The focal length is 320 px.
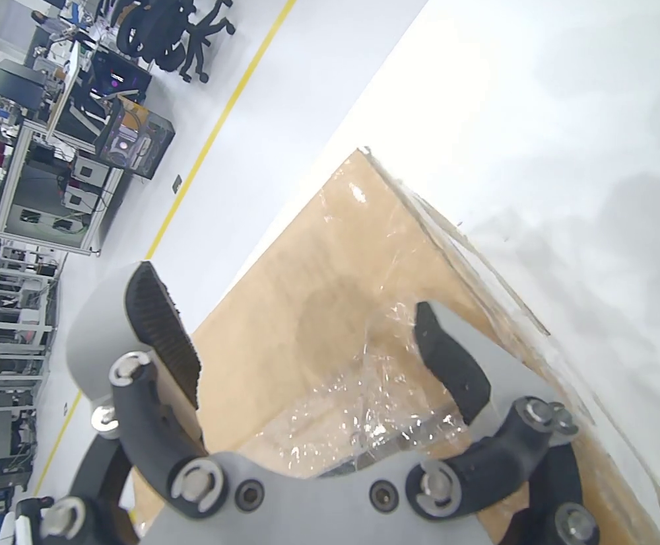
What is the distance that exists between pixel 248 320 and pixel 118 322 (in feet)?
0.356

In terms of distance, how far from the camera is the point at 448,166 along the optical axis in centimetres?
30.2

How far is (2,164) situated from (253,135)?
10.188 ft

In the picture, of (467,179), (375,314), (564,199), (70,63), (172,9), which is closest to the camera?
(375,314)

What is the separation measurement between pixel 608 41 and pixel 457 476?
0.341 m

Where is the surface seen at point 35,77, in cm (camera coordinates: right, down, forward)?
(-243.3, -161.5, 235.5)

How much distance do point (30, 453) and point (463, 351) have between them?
5.639 meters

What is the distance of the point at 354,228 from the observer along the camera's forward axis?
153mm

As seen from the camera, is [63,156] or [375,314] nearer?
[375,314]

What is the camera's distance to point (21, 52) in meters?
3.996

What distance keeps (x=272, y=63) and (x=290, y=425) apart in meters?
2.051

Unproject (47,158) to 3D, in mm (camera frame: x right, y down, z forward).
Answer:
(-2728, -1106, 2832)

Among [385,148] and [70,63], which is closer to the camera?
[385,148]

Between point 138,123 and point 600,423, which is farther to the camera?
point 138,123

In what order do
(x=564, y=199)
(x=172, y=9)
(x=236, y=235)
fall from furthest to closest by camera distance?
(x=172, y=9), (x=236, y=235), (x=564, y=199)

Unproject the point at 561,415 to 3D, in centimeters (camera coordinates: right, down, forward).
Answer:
(5.8, 3.6, 7.7)

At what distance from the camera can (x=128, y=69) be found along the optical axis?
313.2cm

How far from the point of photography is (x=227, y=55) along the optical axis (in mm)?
2145

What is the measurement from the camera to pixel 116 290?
8.9cm

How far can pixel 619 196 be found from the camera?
21.5 centimetres

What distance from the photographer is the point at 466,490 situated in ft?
0.200

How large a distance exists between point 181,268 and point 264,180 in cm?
82.1

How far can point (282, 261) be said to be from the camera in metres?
0.180
